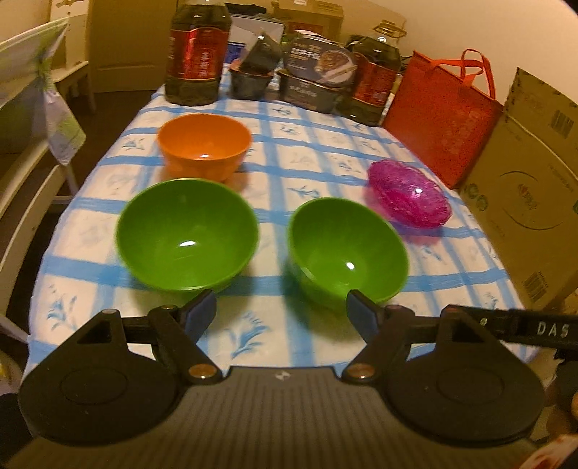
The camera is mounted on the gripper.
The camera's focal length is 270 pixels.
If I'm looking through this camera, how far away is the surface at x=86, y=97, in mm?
The camera is 1531 millimetres from the surface at x=86, y=97.
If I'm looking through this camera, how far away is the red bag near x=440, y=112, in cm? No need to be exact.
The red bag near x=440, y=112 sits about 60 centimetres away.
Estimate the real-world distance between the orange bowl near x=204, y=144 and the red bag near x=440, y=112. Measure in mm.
I'd say 616 millimetres.
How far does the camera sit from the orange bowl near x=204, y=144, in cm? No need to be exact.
Roughly 45 centimetres.
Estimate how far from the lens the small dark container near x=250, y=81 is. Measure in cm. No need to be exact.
Roughly 66 centimetres.
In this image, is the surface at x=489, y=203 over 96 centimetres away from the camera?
no
